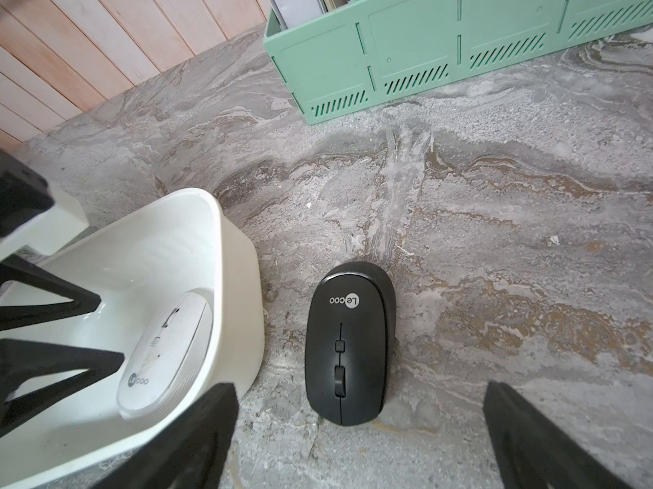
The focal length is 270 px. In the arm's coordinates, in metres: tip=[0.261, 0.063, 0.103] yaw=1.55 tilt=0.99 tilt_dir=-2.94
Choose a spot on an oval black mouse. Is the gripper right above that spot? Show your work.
Oval black mouse: pixel (347, 338)
Spot straight below the gripper: (412, 397)
Gap right in the picture ≈ -0.035 m
Gap up in the picture ≈ 0.030 m
Picture right, in the arm's axes = (cos(yaw), sin(yaw)) = (cos(1.55), sin(1.55)) = (0.021, 1.000)
Picture up, in the arm's axes = (-sin(yaw), cos(yaw)) = (-1.000, 0.021)
Move = gap right × picture right + gap up × picture up = -0.035 × (0.021, 1.000) + 0.030 × (-1.000, 0.021) = (-0.031, -0.034) m
Goal = tip + move = (0.261, 0.063) + (-0.031, -0.034) = (0.230, 0.029) m
Distance to move = √((-0.031)² + (-0.034)²) = 0.046 m
Lined up (within 0.02 m)? 0.046 ≥ 0.02, so no
